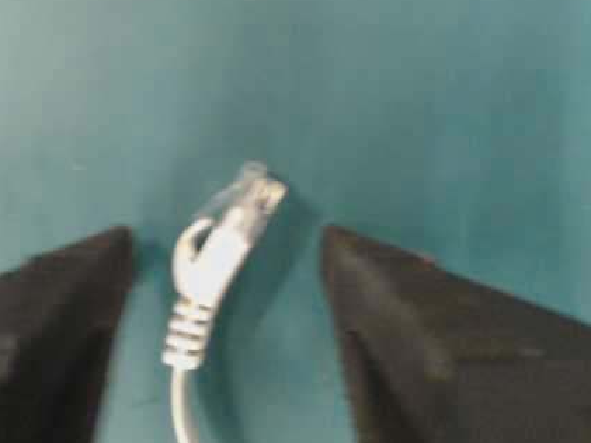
Q1. Looking at this photo, what's the depth of point (120, 17) in cm?
A1. 16.0 cm

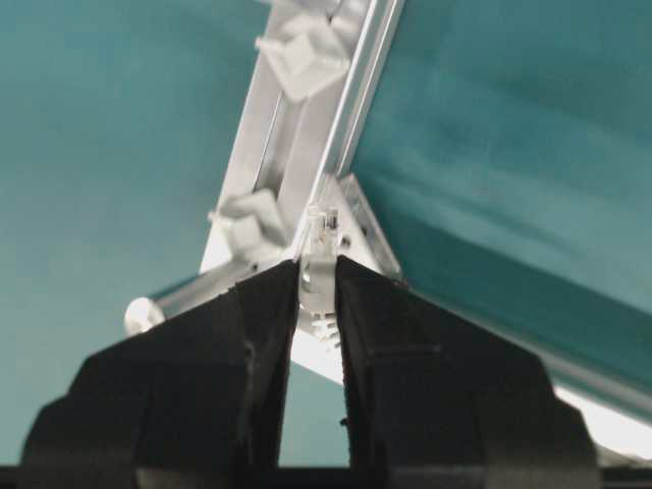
Q2. Looking at this photo, what's the depth of the small pale plug @ (321, 267) in cm?
A2. 15.5 cm

